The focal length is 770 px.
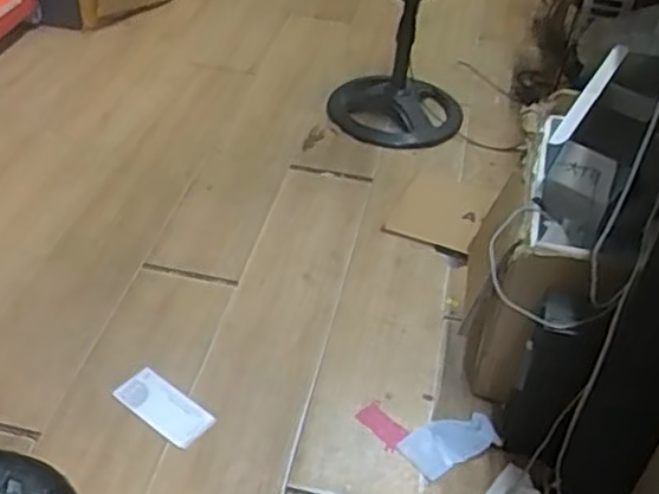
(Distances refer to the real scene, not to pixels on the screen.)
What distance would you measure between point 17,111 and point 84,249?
0.54m

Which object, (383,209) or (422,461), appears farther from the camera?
(383,209)

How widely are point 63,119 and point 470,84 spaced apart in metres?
0.98

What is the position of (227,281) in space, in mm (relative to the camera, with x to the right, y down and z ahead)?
(-185, 62, 1398)

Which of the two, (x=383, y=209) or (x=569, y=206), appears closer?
(x=569, y=206)

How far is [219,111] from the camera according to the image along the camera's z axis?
1.81 meters

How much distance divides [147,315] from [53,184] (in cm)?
46.2

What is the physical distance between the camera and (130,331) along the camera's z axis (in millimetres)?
1302

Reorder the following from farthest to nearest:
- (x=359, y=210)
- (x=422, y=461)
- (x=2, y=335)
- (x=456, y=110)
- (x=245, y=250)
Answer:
(x=456, y=110)
(x=359, y=210)
(x=245, y=250)
(x=2, y=335)
(x=422, y=461)

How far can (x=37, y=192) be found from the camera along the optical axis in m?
1.59

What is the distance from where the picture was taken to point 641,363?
0.94 meters

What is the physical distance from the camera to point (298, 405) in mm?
1196

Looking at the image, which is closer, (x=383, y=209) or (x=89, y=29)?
(x=383, y=209)

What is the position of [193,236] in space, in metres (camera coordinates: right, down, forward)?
(-0.260, -0.020, 1.468)

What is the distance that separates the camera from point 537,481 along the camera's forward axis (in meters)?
1.10

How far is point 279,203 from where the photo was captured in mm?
1567

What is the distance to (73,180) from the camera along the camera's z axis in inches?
63.98

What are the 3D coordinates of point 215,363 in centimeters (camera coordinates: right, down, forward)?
(-18.4, 18.8, 124.6)

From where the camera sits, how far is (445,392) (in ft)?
4.02

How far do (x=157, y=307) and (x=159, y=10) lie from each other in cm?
132.0

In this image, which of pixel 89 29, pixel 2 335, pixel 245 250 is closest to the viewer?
pixel 2 335

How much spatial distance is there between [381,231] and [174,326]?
1.509ft

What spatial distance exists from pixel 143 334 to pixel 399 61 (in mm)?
914
